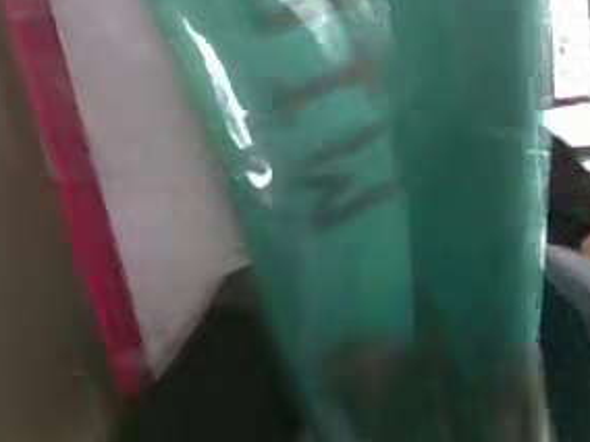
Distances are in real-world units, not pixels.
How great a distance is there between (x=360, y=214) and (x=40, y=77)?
39mm

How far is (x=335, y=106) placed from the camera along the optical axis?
6.8 centimetres

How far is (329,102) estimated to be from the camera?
6.8 centimetres

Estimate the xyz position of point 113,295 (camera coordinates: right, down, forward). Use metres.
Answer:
(-0.020, 0.008, 0.093)

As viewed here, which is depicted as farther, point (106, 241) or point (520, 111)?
point (106, 241)

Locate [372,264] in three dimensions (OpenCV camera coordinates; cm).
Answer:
(0.7, 0.4, 7.1)

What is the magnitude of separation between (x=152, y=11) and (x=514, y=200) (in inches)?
1.40

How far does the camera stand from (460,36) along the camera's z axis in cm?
6.6

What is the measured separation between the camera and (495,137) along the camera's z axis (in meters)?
0.07

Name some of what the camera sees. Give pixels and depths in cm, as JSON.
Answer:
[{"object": "book", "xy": [381, 129], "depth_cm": 6.8}]

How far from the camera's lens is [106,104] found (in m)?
0.08

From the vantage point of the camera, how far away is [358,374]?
0.246 ft

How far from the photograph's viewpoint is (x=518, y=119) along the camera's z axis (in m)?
0.07

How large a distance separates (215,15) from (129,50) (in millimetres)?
14

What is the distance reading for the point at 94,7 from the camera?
7.9 centimetres

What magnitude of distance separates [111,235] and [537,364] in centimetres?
4.6
